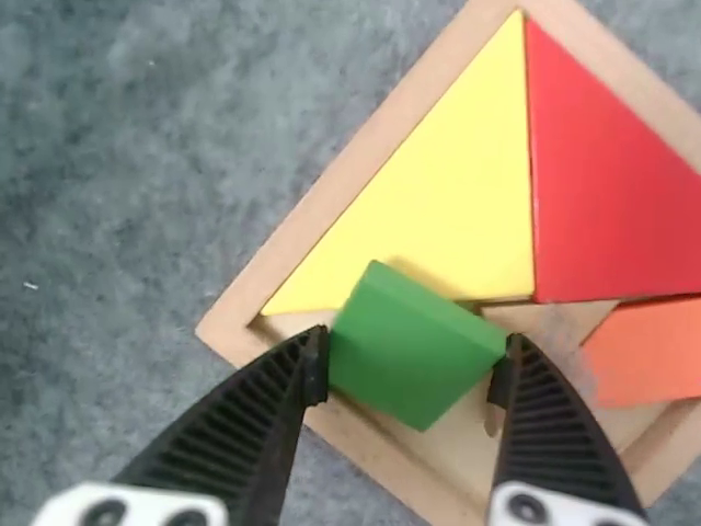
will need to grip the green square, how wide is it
35 millimeters
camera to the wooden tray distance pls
133 millimeters
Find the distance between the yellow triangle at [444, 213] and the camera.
118 millimeters
